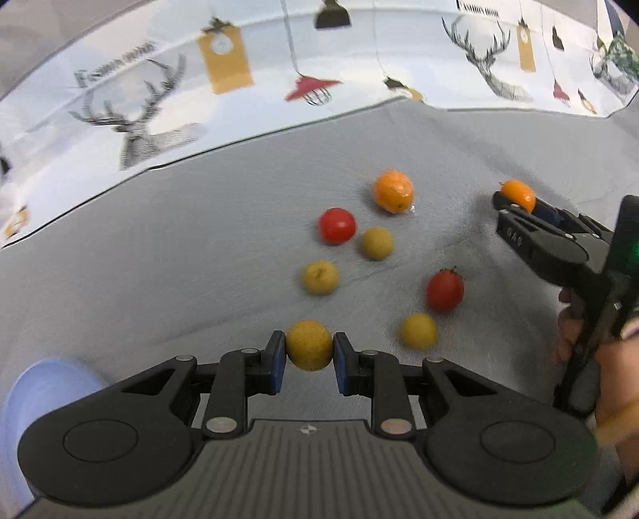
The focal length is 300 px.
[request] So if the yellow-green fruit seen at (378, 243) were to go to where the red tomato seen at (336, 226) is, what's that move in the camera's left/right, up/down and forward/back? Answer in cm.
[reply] left 3.3, then up 1.4, then forward 0.4
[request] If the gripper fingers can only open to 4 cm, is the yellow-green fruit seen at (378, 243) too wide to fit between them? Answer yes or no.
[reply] no
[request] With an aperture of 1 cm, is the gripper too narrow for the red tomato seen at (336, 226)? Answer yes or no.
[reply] yes
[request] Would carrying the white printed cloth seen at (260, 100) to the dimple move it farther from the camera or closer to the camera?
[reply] closer
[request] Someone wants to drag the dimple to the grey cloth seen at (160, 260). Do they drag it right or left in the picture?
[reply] left
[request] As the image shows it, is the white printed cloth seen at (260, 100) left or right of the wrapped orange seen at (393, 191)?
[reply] left
